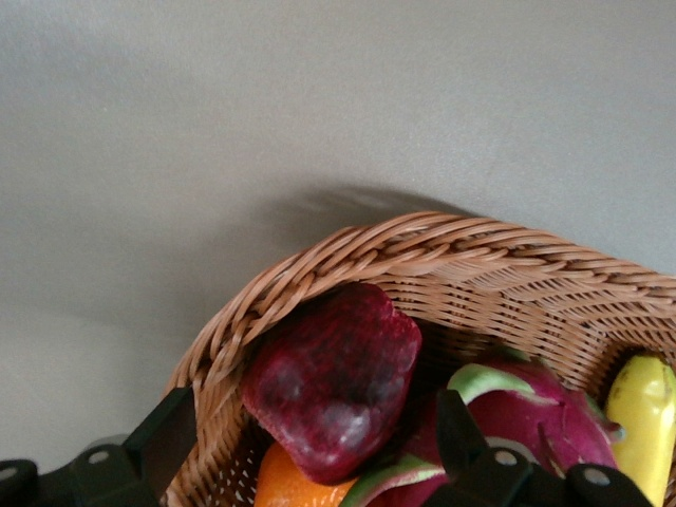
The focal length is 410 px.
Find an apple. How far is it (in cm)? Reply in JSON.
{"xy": [332, 376], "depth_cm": 15.8}
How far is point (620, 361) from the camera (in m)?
0.26
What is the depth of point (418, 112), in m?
0.20
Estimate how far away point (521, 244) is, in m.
0.17
